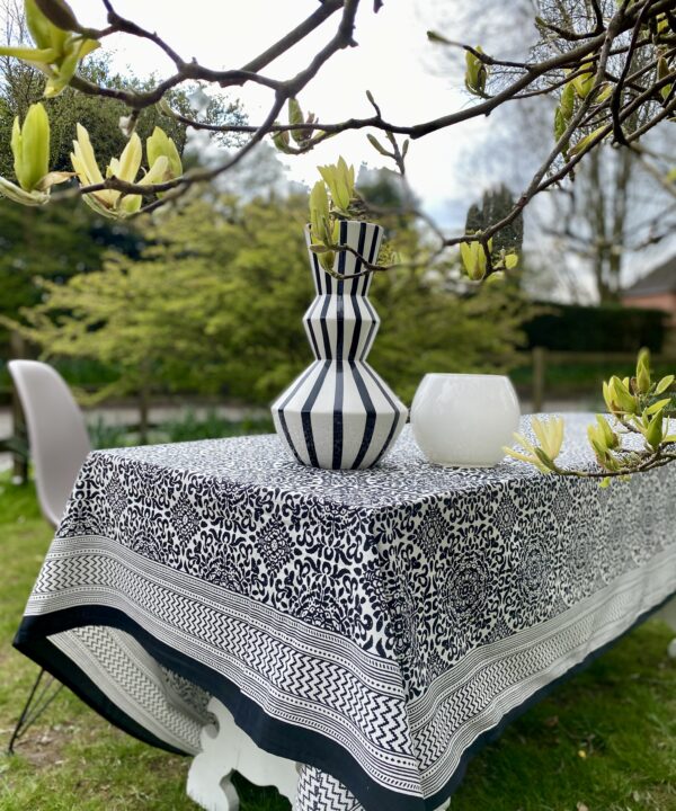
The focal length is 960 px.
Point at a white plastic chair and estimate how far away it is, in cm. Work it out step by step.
Location: (52, 472)
Edges: (11, 752), (49, 367)
Apparent size = √((49 - 11)² + (752 - 367)²) = 387 px
True size ≈ 74.7 cm
Depth = focal length × true size / apparent size = 960 × 74.7 / 387 = 185.3 cm
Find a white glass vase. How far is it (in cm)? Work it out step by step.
Location: (464, 418)
Edges: (411, 421), (518, 415)
Apparent size = √((518 - 411)² + (421 - 415)²) = 107 px
True size ≈ 14.3 cm
Depth = focal length × true size / apparent size = 960 × 14.3 / 107 = 128.3 cm
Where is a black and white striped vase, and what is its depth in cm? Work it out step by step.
Location: (341, 370)
Edges: (335, 469), (350, 221)
Apparent size = √((350 - 335)² + (469 - 221)²) = 248 px
True size ≈ 32.9 cm
Depth = focal length × true size / apparent size = 960 × 32.9 / 248 = 127.4 cm
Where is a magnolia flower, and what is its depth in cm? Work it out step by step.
Location: (117, 170)
Edges: (71, 160), (166, 179)
Apparent size = √((166 - 71)² + (179 - 160)²) = 97 px
True size ≈ 9.5 cm
Depth = focal length × true size / apparent size = 960 × 9.5 / 97 = 94.0 cm
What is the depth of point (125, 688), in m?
1.37
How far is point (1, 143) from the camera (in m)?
0.97
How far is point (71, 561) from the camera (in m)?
1.30
